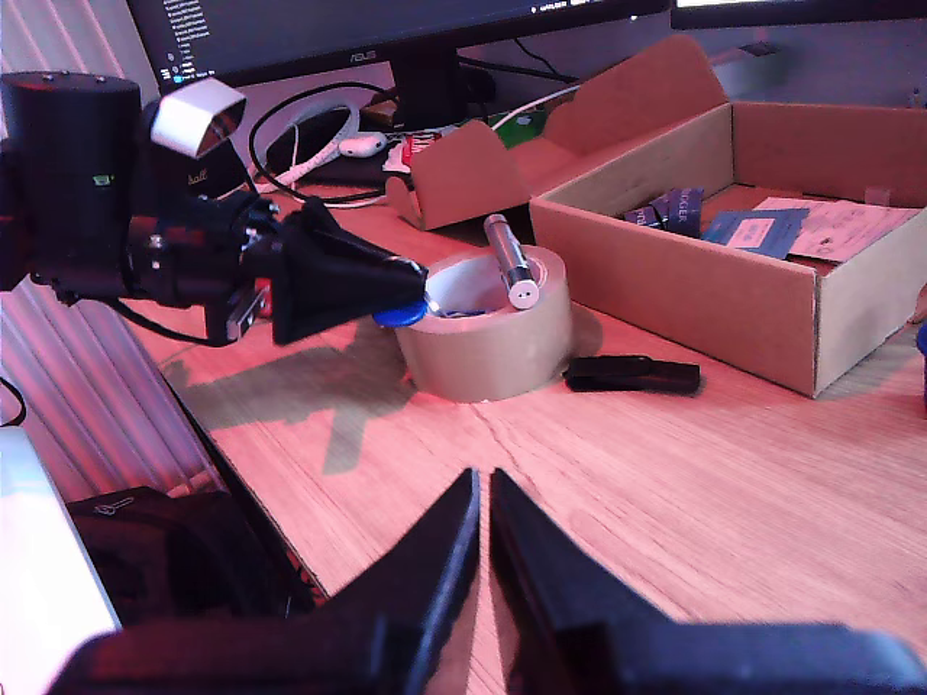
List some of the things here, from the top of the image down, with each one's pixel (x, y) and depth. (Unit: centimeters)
black computer monitor: [238, 42], 78.0 cm
open cardboard box: [659, 120], 57.1 cm
white cable: [288, 178], 81.7 cm
dark blue packet: [684, 206], 45.0 cm
dark blue packet: [645, 216], 45.9 cm
blue card: [772, 233], 44.7 cm
silver cylindrical tube: [523, 290], 35.6 cm
beige tape roll: [503, 352], 35.8 cm

